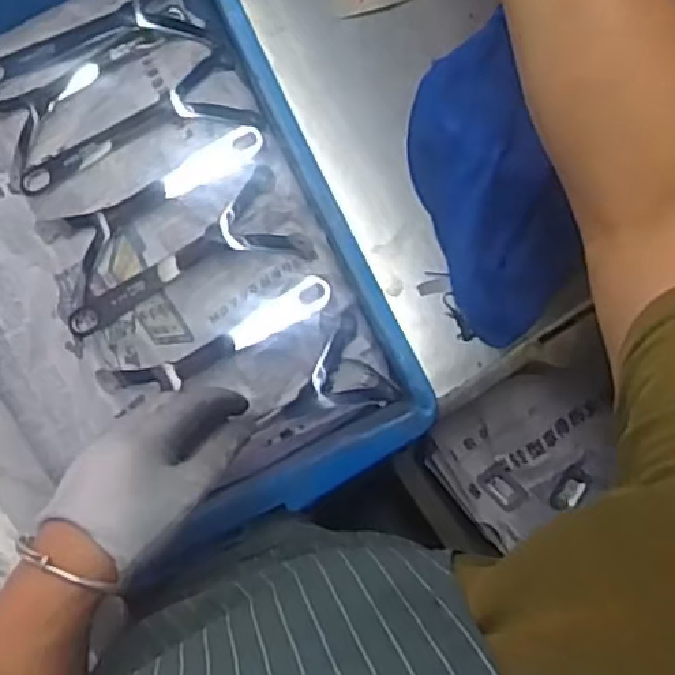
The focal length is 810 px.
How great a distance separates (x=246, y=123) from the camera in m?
0.715

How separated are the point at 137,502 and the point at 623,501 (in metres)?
0.253

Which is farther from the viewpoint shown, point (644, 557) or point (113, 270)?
point (113, 270)

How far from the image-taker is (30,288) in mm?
719

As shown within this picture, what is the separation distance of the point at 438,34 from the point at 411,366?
369 millimetres

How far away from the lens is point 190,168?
2.323ft

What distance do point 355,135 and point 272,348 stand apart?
22.5 centimetres

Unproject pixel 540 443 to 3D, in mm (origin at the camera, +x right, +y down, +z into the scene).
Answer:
(174, 89, 692)

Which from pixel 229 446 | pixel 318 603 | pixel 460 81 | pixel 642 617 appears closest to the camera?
pixel 642 617

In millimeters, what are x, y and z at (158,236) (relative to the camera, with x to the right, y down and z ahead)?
(-156, -90, 709)

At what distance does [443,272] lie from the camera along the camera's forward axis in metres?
0.740

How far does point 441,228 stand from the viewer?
734mm

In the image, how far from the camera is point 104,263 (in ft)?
2.341

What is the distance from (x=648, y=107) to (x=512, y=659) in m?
0.230

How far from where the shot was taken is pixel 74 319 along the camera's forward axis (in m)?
0.724

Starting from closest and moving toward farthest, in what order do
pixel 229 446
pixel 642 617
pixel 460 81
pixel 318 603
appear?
pixel 642 617, pixel 318 603, pixel 229 446, pixel 460 81

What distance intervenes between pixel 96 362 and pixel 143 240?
116mm

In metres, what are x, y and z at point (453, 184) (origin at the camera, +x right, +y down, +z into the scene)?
(0.105, -0.139, 0.719)

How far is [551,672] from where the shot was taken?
263 millimetres

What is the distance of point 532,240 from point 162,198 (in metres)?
0.327

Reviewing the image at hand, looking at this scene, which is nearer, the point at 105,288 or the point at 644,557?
the point at 644,557

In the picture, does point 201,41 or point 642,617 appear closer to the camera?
point 642,617

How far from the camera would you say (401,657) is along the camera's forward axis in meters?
0.295
